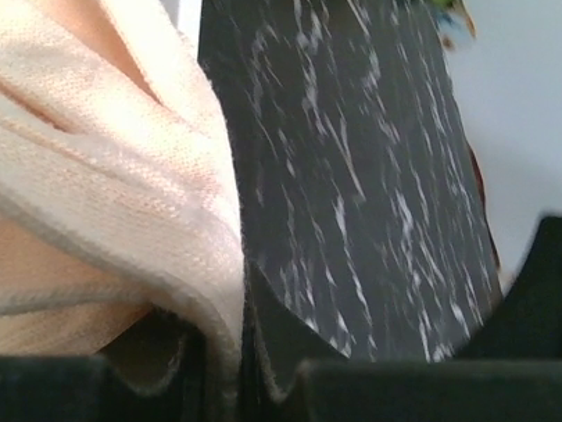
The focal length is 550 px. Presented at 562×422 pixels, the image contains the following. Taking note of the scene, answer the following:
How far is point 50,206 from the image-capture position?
0.097 m

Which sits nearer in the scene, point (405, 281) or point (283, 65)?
point (283, 65)

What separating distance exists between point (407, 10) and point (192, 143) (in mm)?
604

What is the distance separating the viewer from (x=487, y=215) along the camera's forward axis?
0.813m

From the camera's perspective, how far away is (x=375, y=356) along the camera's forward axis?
0.428 meters

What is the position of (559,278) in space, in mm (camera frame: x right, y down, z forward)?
(122, 30, 252)

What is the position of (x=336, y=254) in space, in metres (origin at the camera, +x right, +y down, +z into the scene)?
(0.040, 0.032, 0.409)

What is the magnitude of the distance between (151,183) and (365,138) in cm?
39.5

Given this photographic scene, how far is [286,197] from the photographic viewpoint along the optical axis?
37.0 centimetres

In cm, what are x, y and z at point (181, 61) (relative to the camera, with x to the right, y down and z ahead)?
(-2.4, -3.5, 12.6)

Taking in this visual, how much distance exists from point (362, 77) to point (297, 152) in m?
0.159

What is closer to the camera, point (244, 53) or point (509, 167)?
point (244, 53)

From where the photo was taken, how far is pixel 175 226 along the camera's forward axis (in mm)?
107

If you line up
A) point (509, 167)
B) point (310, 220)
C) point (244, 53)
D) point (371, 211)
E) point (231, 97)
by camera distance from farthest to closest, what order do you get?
point (509, 167) → point (371, 211) → point (310, 220) → point (244, 53) → point (231, 97)

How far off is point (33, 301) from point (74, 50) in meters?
0.055

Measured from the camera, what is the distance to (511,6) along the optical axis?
0.771 m

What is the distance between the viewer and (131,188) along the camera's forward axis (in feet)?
0.357

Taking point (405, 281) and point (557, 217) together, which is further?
point (405, 281)

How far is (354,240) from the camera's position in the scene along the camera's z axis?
43.6 cm

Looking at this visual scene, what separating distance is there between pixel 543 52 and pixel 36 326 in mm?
798

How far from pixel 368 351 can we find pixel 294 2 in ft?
0.913

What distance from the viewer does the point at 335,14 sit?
49.0 centimetres

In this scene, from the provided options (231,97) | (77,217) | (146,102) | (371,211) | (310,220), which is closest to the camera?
(77,217)
